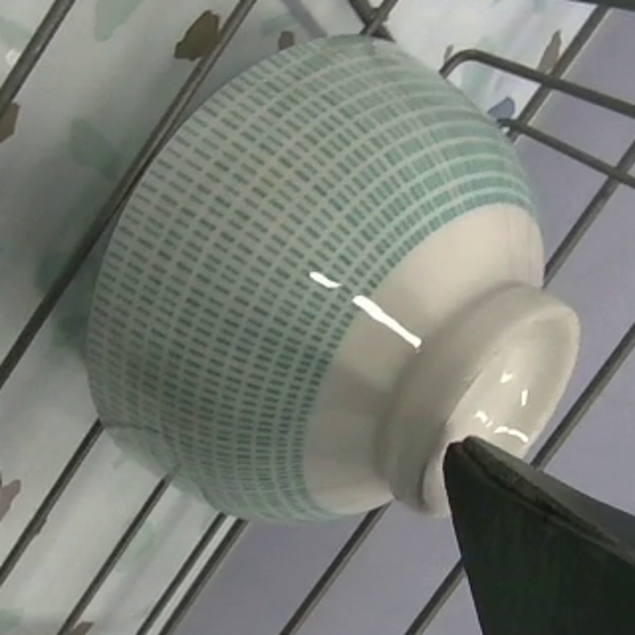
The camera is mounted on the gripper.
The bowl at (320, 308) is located 3.5cm from the end effector's fingertips.
